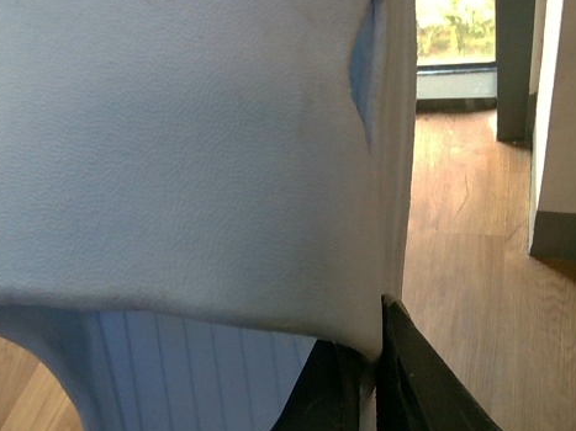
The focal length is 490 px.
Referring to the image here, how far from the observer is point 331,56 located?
0.246ft

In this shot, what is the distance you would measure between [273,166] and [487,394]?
640 mm

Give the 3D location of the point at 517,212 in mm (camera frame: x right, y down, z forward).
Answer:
(367, -5, 765)

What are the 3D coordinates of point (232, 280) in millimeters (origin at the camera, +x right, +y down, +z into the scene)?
(-7, 9, 66)

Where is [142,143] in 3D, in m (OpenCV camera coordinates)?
(-0.019, -0.010, 0.066)

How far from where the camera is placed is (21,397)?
854 mm

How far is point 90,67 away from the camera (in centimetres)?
6.9

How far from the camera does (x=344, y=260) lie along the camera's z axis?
0.245 ft

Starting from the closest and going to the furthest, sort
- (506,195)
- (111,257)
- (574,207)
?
(111,257) < (574,207) < (506,195)

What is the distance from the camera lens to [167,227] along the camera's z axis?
65 mm

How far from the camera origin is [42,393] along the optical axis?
2.774ft

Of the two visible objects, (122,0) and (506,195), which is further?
(506,195)

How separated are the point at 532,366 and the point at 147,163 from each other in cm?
67.1

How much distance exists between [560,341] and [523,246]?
0.155 meters

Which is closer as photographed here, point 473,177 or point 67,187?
point 67,187

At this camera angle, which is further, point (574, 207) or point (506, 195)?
point (506, 195)

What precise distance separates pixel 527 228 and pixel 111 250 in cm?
78.2

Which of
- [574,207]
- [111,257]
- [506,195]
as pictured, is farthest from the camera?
[506,195]

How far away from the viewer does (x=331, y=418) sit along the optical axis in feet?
0.214

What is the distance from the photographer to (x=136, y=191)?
0.066 meters

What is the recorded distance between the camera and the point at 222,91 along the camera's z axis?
0.221 feet

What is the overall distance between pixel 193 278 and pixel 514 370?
658mm
